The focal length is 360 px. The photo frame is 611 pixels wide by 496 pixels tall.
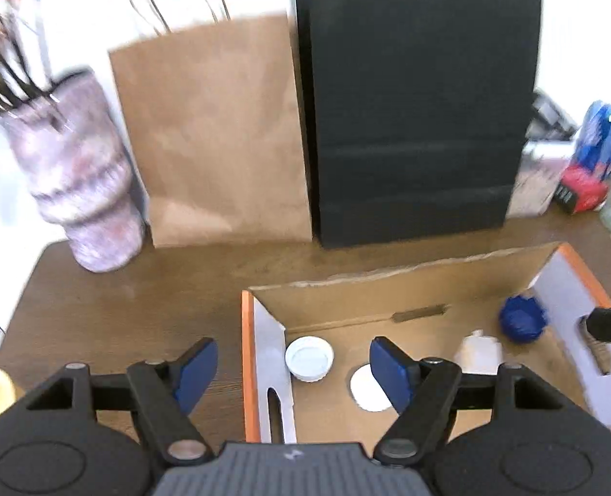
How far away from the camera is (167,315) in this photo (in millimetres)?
365

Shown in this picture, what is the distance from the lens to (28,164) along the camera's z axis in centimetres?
29.1

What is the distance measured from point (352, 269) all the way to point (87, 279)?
0.339 m

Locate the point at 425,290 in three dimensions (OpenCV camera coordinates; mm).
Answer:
(116, 41, 334)

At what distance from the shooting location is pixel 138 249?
440 mm

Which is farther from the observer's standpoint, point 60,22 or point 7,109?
point 60,22

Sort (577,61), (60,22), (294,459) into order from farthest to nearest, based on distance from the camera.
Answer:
(577,61), (60,22), (294,459)

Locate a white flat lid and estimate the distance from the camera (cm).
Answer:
[367,395], 27.5 cm

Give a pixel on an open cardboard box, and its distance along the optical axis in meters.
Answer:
(393, 276), 0.313 meters

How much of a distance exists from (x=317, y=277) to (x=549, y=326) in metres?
0.268

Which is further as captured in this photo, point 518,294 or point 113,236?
point 113,236

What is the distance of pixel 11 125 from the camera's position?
25.9 cm

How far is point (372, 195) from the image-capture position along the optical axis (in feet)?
1.286

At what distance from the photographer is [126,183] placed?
384 millimetres

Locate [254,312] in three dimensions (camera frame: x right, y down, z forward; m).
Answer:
(-0.041, 0.052, 0.285)

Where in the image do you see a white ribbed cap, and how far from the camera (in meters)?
(308, 357), 0.304 meters

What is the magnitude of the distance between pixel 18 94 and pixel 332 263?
1.327 feet

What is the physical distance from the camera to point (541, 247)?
12.60 inches

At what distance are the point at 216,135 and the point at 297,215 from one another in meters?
0.131

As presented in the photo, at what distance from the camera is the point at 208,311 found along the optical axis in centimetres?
36.6
